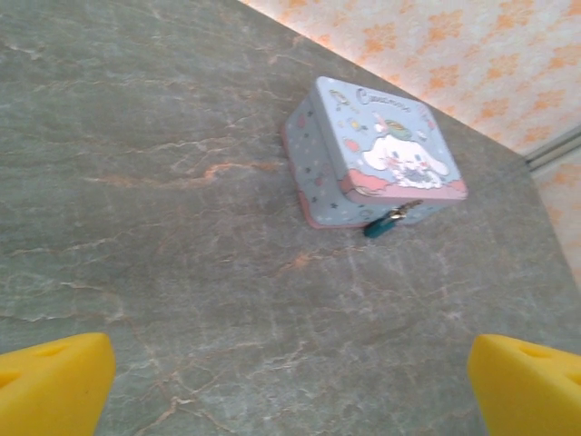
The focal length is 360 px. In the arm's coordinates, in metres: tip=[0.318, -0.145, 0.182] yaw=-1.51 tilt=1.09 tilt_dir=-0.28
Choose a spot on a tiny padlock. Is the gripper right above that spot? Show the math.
Tiny padlock: pixel (384, 223)
Where the gripper would land: (145, 395)
Offset right in the image: about 0.198 m
Offset up in the image: about 0.164 m
Image right, in the arm's axes = (cos(yaw), sin(yaw)) = (cos(-1.51), sin(-1.51)) = (0.061, -0.998)
Image up, in the arm's axes = (-sin(yaw), cos(yaw)) = (0.998, 0.061)
Move = offset right * image right + offset up * image up = 0.198 * (0.061, -0.998) + 0.164 * (0.998, 0.061) = (0.176, -0.188) m
Target = tip + move = (0.318, -0.145) + (0.176, -0.188) = (0.494, -0.333) m
Distance to move = sqrt(0.176^2 + (-0.188)^2) = 0.258 m
Lined up (within 0.02 m)? 0.258 >= 0.02, so no
